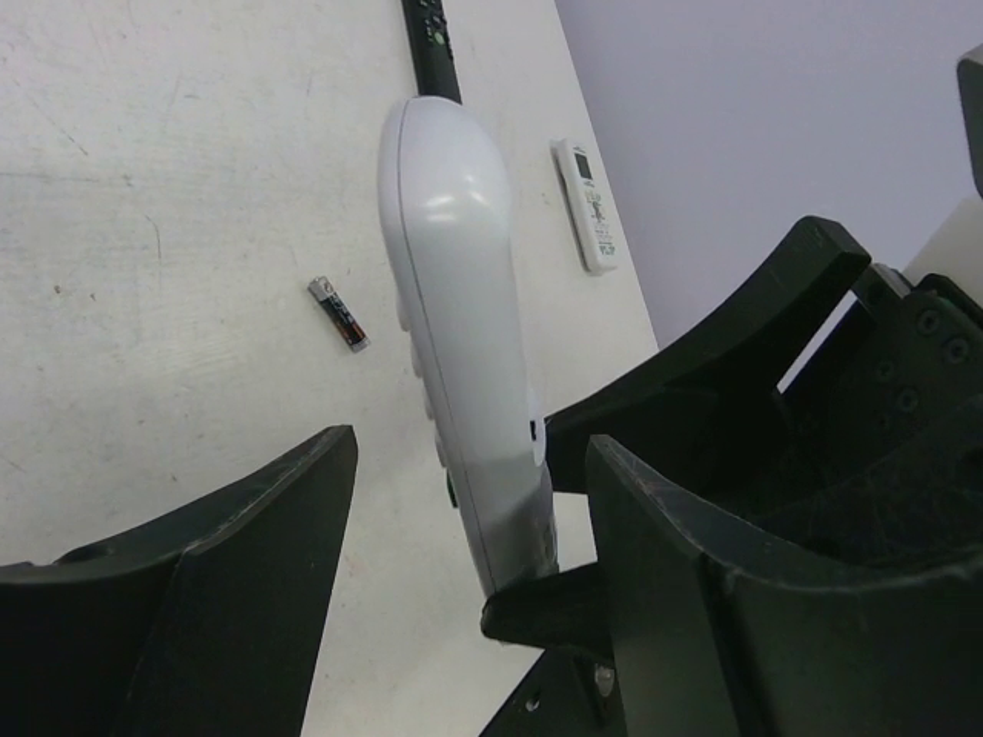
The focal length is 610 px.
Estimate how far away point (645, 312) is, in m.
0.708
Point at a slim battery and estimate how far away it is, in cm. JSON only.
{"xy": [318, 287], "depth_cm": 30.3}
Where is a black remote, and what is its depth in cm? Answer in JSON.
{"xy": [432, 52], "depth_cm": 42.5}
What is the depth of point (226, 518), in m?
0.089
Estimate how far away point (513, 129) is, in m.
0.530
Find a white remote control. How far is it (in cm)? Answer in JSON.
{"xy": [589, 208], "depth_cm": 57.7}
